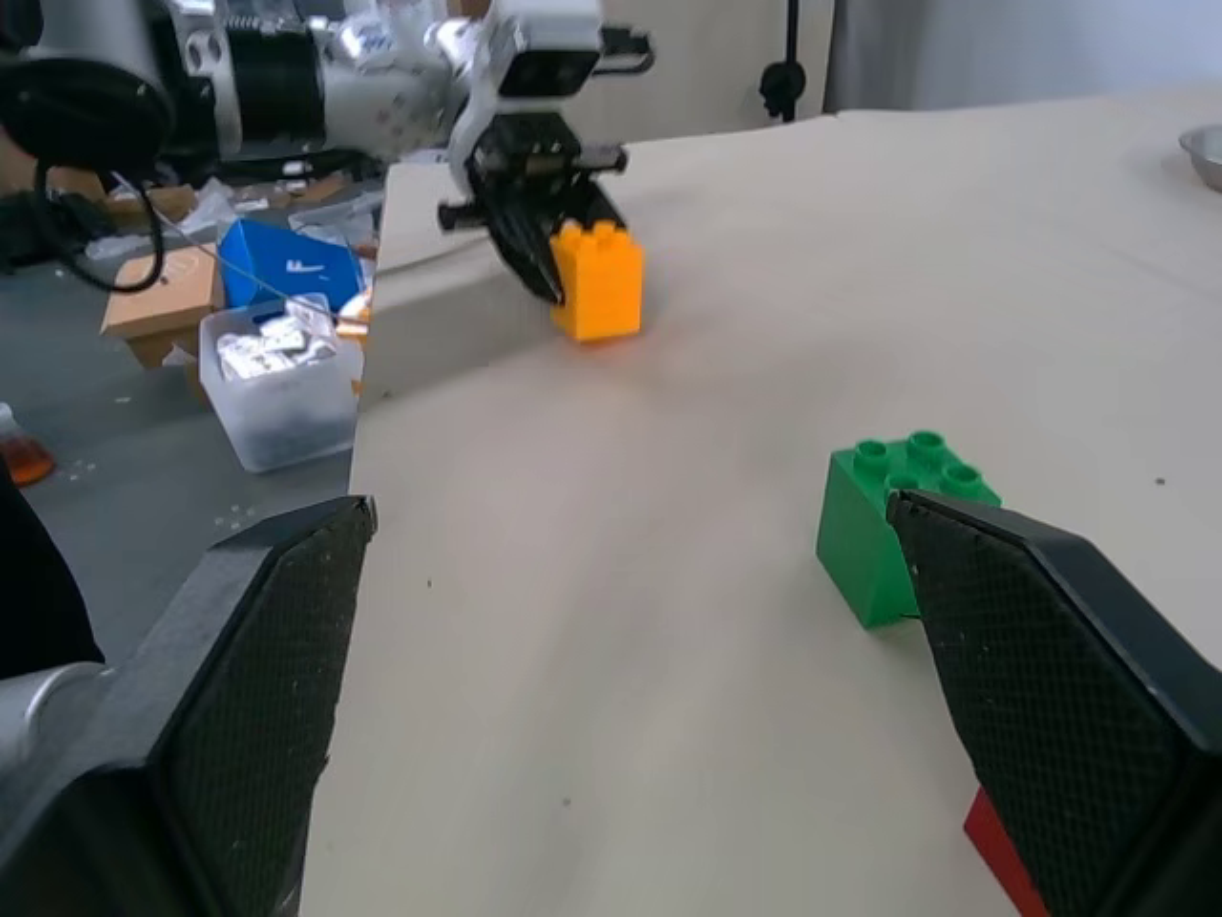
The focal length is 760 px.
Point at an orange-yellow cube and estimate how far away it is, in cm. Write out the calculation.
Location: (600, 262)
Edges: (597, 224), (597, 339)
Span in pixels = 339 − 224 = 115 px
True span ≈ 4.9 cm
Depth = focal length × true span ÷ span in pixels = 760 × 4.9 ÷ 115 = 32.4 cm
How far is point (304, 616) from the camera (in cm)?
7.7
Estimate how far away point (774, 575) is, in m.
0.220
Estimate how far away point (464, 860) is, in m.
0.158
